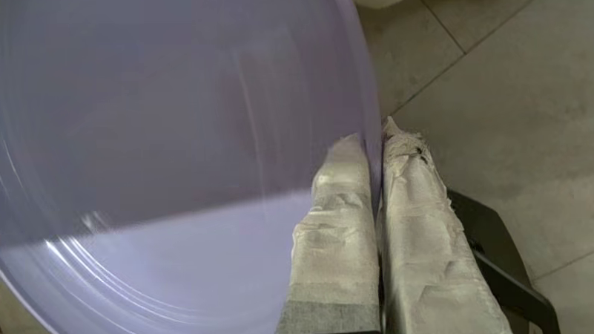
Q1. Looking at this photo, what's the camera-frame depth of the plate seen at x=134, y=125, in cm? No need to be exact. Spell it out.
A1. Twenty centimetres.

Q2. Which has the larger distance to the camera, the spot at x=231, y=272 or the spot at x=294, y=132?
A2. The spot at x=231, y=272.

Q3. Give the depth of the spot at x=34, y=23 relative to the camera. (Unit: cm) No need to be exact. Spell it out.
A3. Twenty centimetres.

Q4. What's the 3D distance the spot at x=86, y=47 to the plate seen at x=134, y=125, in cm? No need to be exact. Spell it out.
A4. Three centimetres.

